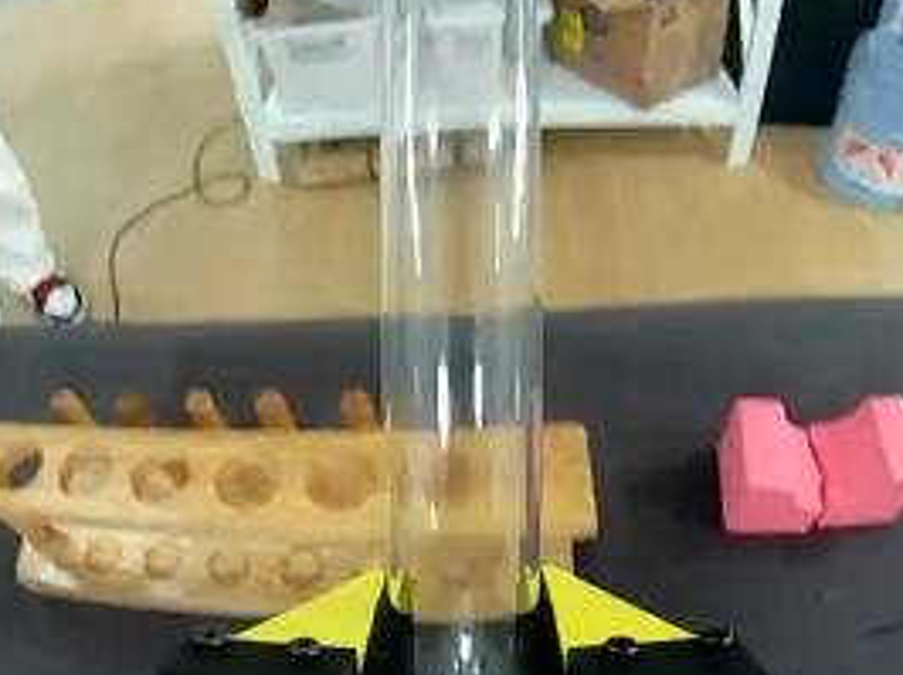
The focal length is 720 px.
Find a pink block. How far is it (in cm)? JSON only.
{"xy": [768, 466], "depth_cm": 26.2}
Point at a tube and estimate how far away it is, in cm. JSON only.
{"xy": [456, 337], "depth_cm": 9.5}
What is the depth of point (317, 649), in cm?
8.0
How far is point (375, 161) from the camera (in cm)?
168.1
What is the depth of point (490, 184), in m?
0.095
